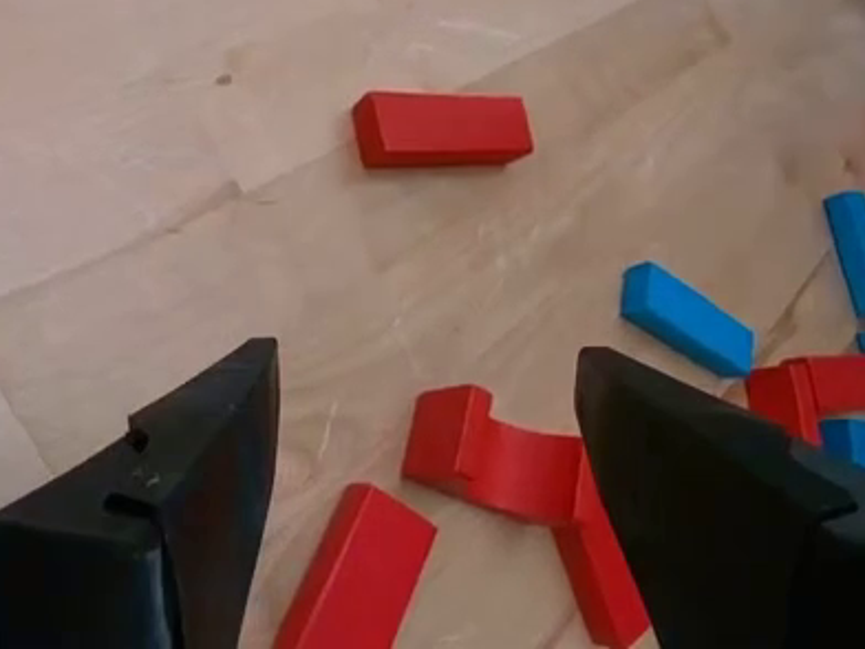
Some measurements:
### Which way would you flick the red block @ (418, 129), left or right from the camera's view, to shrink its gap to the blue block @ (663, 305)?
right

### Suppose a coordinate system puts the blue block @ (663, 305) at a lower x than the blue brick @ (844, 206). Toward which image side, left or right, does x increase?
right

### Would cropping away the right half of the photo leave the blue brick @ (844, 206) in it?
no

### Viewing this photo on a small screen that starts at the top and scrolls down, which of the blue block @ (663, 305) or the red block @ (418, 129) comes into view first?
the red block

